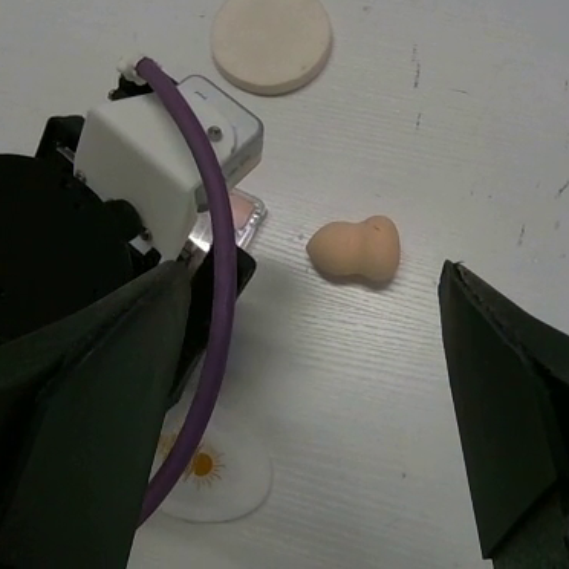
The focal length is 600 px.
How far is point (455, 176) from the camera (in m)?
0.40
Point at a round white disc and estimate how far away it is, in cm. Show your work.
Pixel: (271, 29)
Endpoints: (211, 39), (331, 39)
Apparent size = 331 - 211 = 120 px
True size ≈ 8.6 cm
Depth = focal length * true size / apparent size = 600 * 8.6 / 120 = 43.0 cm
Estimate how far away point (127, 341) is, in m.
0.11
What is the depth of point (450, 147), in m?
0.41
